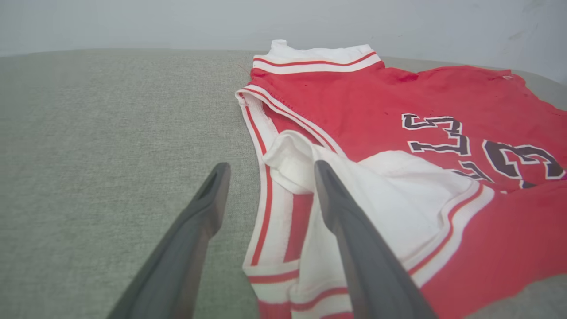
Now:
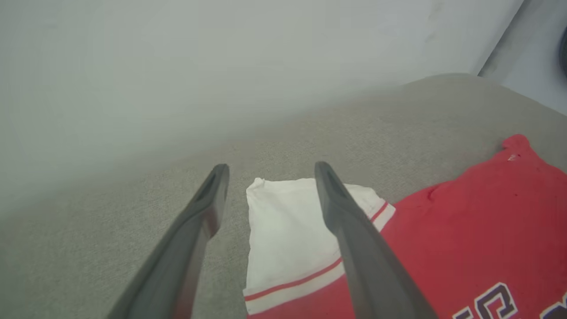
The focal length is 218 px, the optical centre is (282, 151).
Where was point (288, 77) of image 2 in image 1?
[363, 17]
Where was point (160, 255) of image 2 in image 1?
on the gripper
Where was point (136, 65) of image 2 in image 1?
out of view
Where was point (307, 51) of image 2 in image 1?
out of view
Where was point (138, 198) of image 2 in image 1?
[204, 55]
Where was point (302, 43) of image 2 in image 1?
out of view
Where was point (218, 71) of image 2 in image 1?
out of view
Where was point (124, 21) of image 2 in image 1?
out of view
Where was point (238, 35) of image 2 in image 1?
out of view
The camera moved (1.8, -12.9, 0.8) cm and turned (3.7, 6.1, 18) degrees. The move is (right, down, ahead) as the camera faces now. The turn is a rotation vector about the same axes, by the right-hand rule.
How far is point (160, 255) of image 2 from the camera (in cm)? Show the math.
Match in image 1: it moves with the camera, so can't triangulate
Estimated depth ≈ 6.3 cm
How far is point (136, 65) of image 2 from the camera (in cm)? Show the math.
Match in image 1: out of view, so can't triangulate
Estimated depth ≈ 35.5 cm
